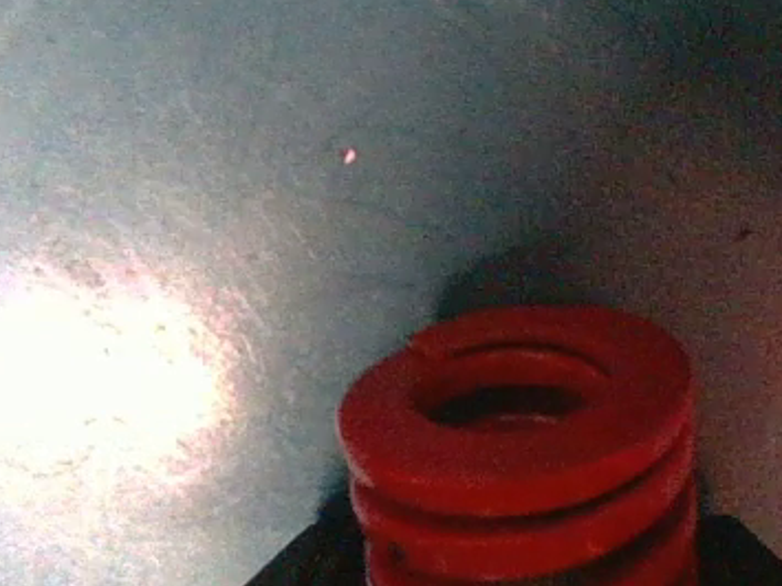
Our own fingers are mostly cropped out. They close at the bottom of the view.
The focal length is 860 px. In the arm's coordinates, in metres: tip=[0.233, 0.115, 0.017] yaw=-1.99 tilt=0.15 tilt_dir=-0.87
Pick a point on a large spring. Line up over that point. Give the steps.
Large spring: pixel (520, 446)
Where the gripper would land: (529, 559)
Error right in the image ~ -0.001 m
Error up in the image ~ 0.025 m
Image right, in the arm's axes = (cos(yaw), sin(yaw)) = (cos(-1.99), sin(-1.99)) = (-0.407, -0.913)
Image up, in the arm's axes = (-sin(yaw), cos(yaw)) = (0.913, -0.407)
Move = error right * image right + error up * image up = -0.001 * (-0.407, -0.913) + 0.025 * (0.913, -0.407) = (0.023, -0.009) m
New position = tip + move = (0.233, 0.115) + (0.023, -0.009) = (0.256, 0.106) m
Distance to move = sqrt(0.023**2 + (-0.009)**2) = 0.025 m
Lined up before moving (within 0.02 m)? 0.025 >= 0.02, so no
